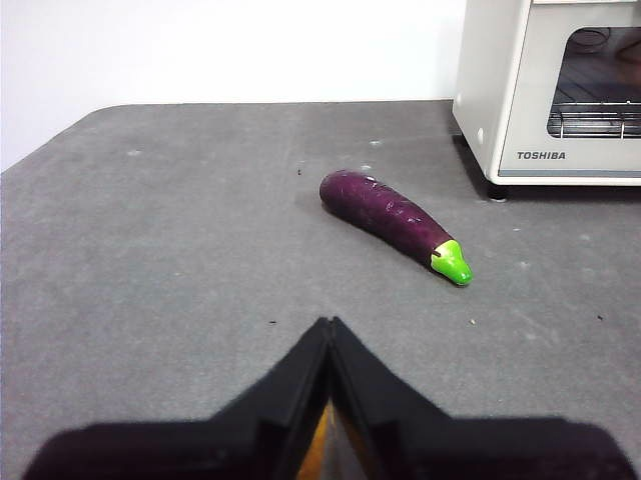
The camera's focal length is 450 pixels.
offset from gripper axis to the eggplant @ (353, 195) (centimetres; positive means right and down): [2, 3]
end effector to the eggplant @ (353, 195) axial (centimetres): 27
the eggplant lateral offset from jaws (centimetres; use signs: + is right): 2
